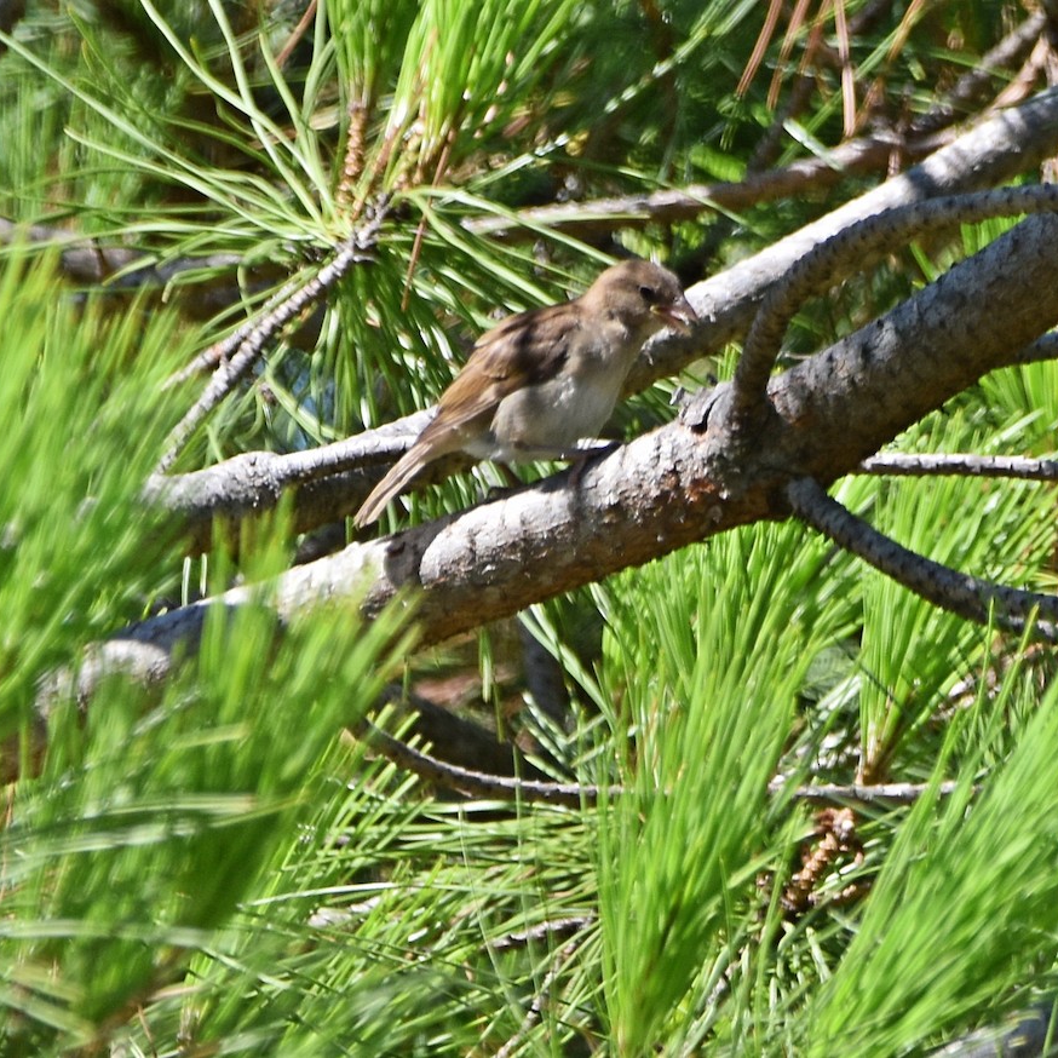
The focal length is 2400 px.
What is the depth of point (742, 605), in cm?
64.1
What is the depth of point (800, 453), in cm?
58.4
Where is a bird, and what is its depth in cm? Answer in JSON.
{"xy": [545, 377], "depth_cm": 85.6}
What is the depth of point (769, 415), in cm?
58.4
